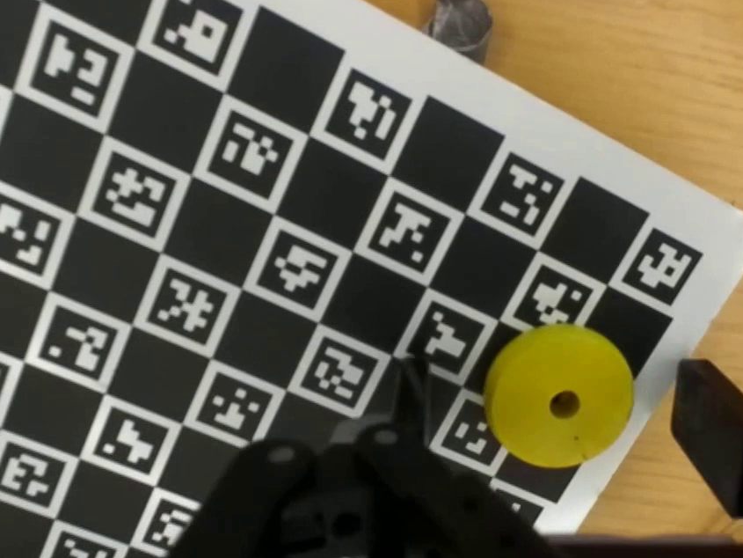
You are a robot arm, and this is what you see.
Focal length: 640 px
- required jaw opening for the yellow disc at 559,396: 37 mm
- distance between the yellow disc at 559,396 and the checkered board at 222,198: 96 mm
